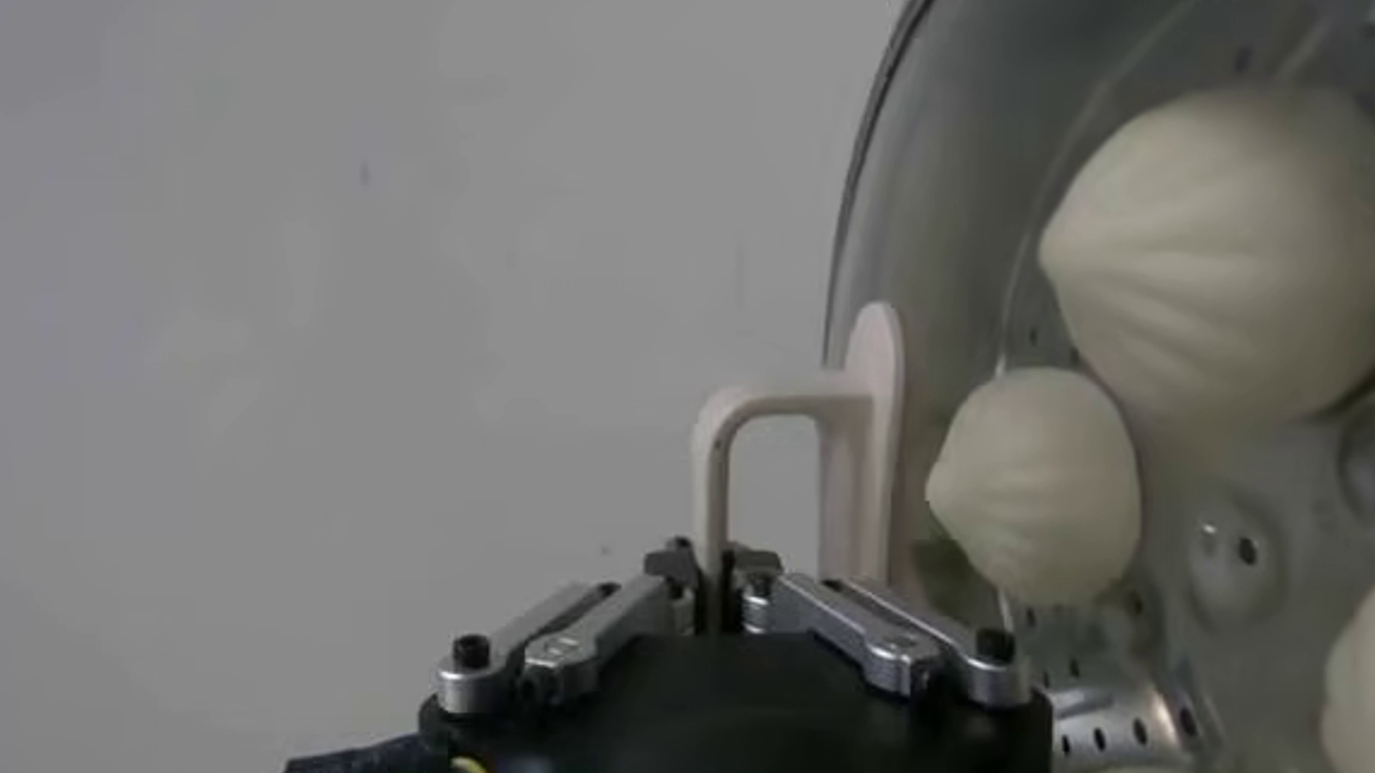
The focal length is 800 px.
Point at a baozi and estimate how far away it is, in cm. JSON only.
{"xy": [1231, 249], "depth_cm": 15.8}
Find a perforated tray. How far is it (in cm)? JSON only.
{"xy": [1238, 562], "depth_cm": 20.6}
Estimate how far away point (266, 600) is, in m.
0.501
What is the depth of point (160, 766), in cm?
51.4
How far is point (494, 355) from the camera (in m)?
0.486
